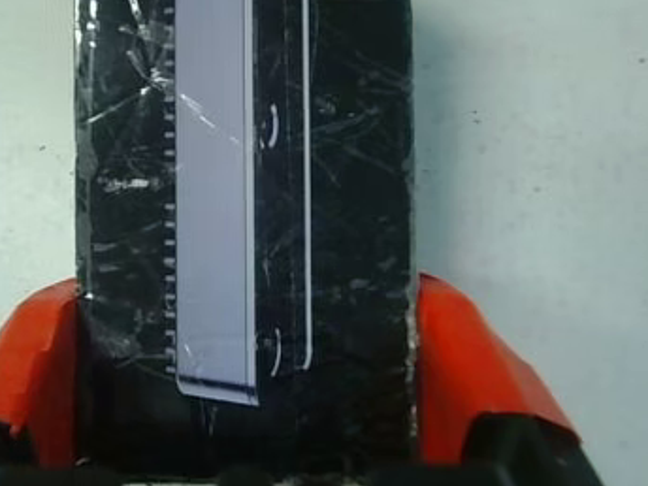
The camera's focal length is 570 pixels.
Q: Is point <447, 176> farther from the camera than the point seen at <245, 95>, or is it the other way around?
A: point <447, 176>
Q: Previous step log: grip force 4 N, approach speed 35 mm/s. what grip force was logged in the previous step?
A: 4 N
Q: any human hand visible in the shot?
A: No, none visible
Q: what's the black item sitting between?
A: Two orange-red gripper fingers
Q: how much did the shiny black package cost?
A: Can't tell from the photo
